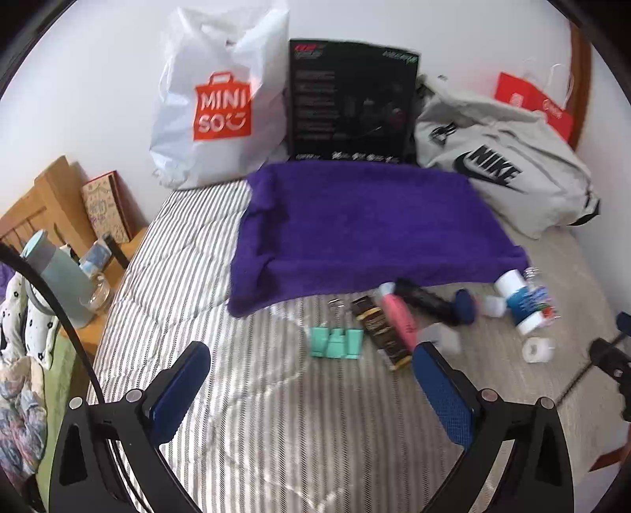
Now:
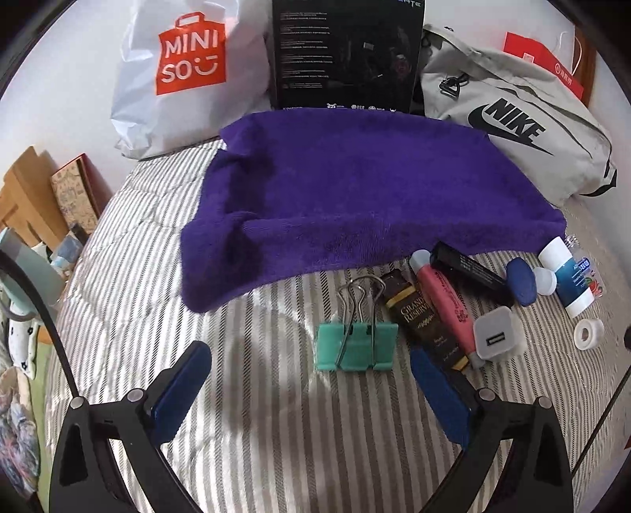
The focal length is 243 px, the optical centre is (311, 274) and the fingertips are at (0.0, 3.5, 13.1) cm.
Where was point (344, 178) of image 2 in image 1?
[340, 226]
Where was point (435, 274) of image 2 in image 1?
[393, 300]
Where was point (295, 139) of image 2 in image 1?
[305, 189]
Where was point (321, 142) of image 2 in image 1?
[325, 192]
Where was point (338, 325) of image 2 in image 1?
[324, 328]
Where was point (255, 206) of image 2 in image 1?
[275, 249]
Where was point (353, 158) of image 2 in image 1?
[349, 208]
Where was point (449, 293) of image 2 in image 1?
[402, 313]
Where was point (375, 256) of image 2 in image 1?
[357, 286]
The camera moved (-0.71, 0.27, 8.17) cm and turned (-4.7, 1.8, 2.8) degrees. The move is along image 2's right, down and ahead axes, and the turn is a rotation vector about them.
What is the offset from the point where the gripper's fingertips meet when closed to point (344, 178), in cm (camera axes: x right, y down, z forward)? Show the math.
Same point in image 1: (340, 226)
Lens distortion: too large to triangulate
Estimated depth ~ 20.8 cm
Right of the camera ~ 3.0 cm
Down from the camera ~ -8.7 cm
From the fingertips = (right, down, depth) - fingertips = (3.0, -8.7, 20.8) - (0.0, 3.5, 13.1) = (3.0, -12.2, 7.7) cm
Would closing now pinch that exact spot? no
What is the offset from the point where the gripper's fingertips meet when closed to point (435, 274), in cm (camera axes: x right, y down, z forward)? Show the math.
Same point in image 1: (393, 300)
Lens distortion: too large to triangulate
Estimated depth ~ 14.3 cm
Right of the camera ~ 8.0 cm
Down from the camera ~ 0.1 cm
From the fingertips = (right, down, depth) - fingertips = (8.0, 0.1, 14.3) - (0.0, 3.5, 13.1) = (8.0, -3.4, 1.2) cm
Would closing now pinch that exact spot? no
